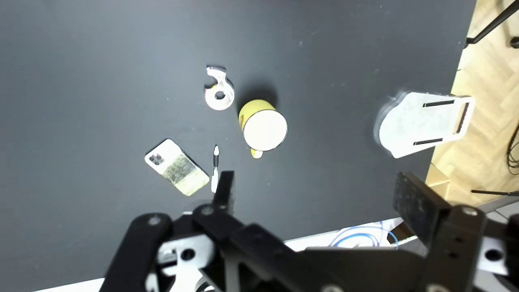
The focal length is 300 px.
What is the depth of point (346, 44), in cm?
66.5
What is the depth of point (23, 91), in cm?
55.0
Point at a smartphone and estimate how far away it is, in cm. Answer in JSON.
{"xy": [178, 167], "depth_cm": 69.1}
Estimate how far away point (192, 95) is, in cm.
63.1
